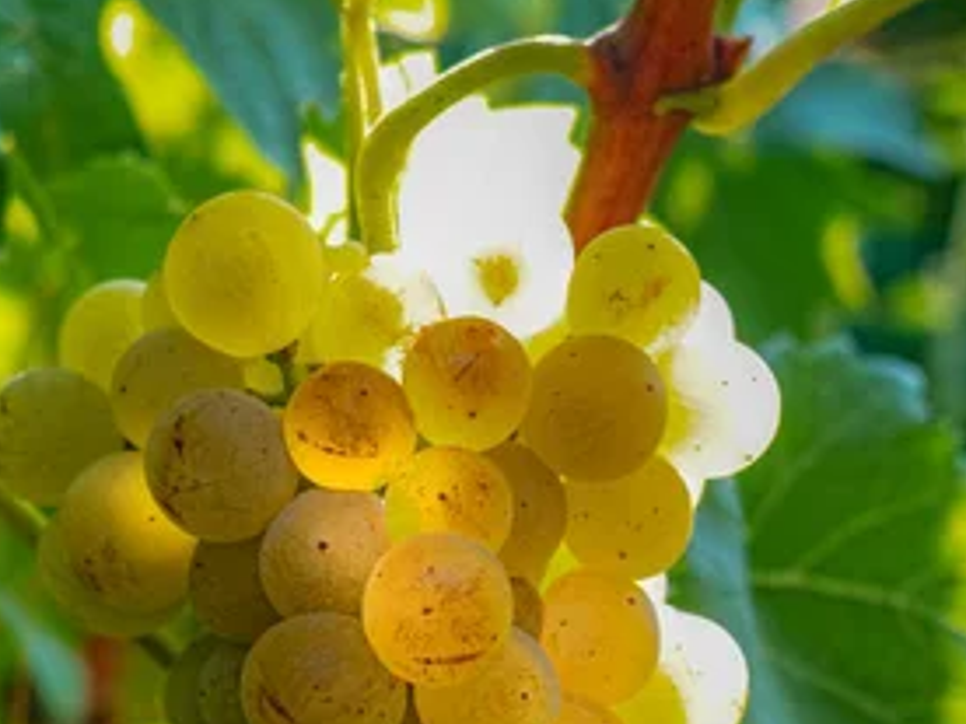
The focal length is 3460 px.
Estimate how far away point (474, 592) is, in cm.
37.2
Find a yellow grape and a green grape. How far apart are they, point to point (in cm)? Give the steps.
Yellow grape: pixel (246, 274), depth: about 38.5 cm
Green grape: pixel (124, 540), depth: about 40.1 cm
Offset across the image: about 3.2 cm
Depth offset = 40.1 - 38.5 = 1.6 cm
Total distance = sqrt(offset across the image^2 + depth offset^2) = sqrt(3.2^2 + 1.6^2) = 3.6 cm
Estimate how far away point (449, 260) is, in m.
0.403
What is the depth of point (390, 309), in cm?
38.6
